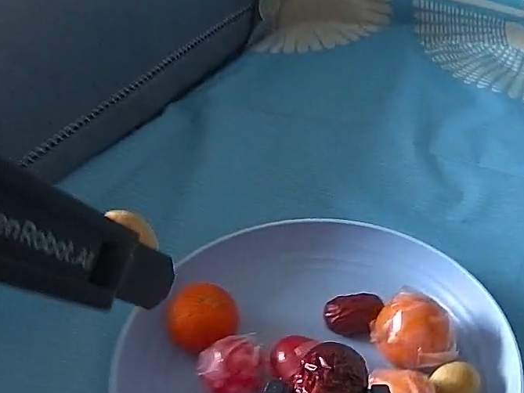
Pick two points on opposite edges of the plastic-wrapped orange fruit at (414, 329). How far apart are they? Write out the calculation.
Actual size ≈ 4.1 cm
Edges: (371, 332), (454, 327)
Apparent size = √((454 − 371)² + (332 − 327)²) = 83 px
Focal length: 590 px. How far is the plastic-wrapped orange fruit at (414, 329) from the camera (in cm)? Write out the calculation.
Distance = focal length × actual size ÷ apparent size = 590 × 4.1 ÷ 83 = 29.1 cm
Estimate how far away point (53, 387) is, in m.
0.281
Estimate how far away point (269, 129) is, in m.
0.458
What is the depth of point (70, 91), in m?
0.397
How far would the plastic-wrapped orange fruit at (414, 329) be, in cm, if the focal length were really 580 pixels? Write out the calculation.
Distance = focal length × actual size ÷ apparent size = 580 × 4.1 ÷ 83 = 28.7 cm
